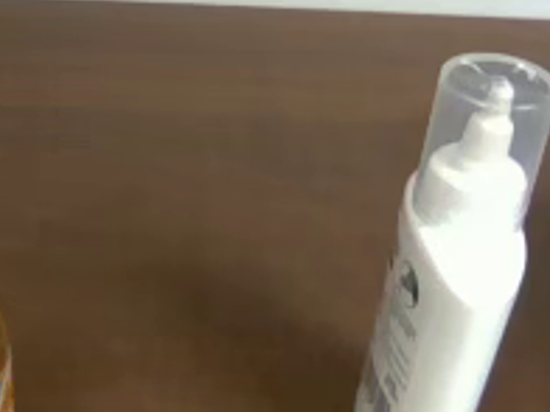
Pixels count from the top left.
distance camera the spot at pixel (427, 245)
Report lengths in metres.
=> 0.26 m.
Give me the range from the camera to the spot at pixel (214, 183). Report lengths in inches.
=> 18 in.
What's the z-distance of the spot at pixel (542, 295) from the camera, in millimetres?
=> 411 mm.
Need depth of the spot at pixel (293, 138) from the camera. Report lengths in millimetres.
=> 492 mm.
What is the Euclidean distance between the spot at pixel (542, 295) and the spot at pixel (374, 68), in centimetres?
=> 21 cm.
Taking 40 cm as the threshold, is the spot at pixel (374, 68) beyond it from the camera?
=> Yes.
